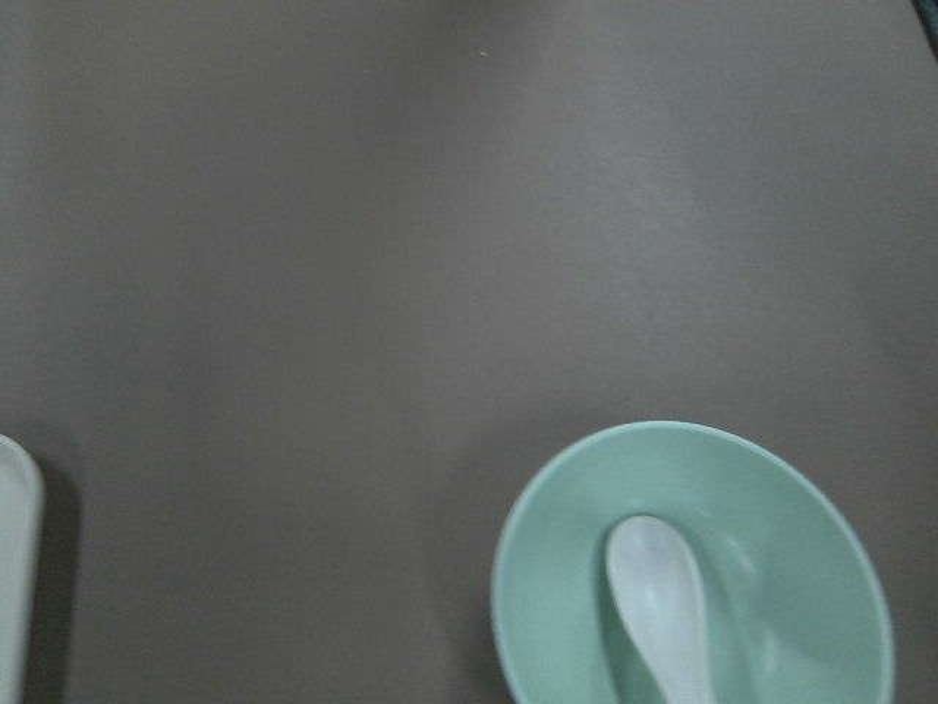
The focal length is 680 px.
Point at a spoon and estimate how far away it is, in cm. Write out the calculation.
Pixel: (652, 572)
Endpoints: (620, 617), (703, 605)
Span in the image = sqrt((703 - 620)^2 + (617 - 605)^2) = 84 px
Real span ≈ 3.4 cm
Depth = focal length * real span / span in the image = 680 * 3.4 / 84 = 27.5 cm
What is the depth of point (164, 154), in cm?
39.0
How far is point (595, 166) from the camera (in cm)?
38.1
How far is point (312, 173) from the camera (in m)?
0.383
